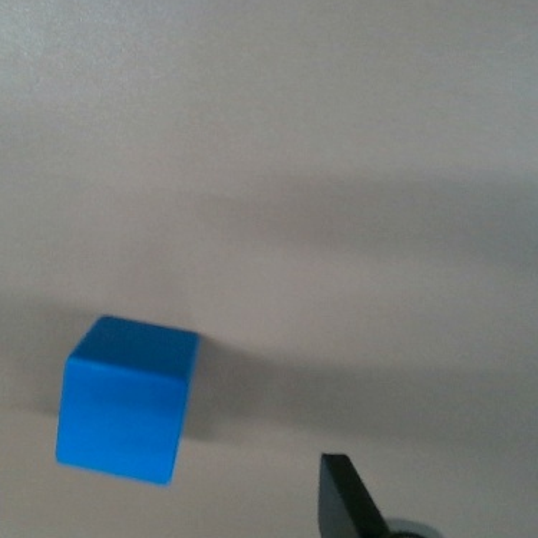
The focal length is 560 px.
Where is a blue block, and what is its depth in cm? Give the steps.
Pixel: (129, 369)
Endpoints: (109, 472), (138, 322)
Size in the image = sqrt((138 - 109)^2 + (472 - 322)^2) = 153 px
Real size ≈ 6.2 cm
Depth = focal length * real size / size in the image = 560 * 6.2 / 153 = 22.7 cm
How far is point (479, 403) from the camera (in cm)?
24.2
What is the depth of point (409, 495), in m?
0.26
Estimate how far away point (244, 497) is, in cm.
26.7
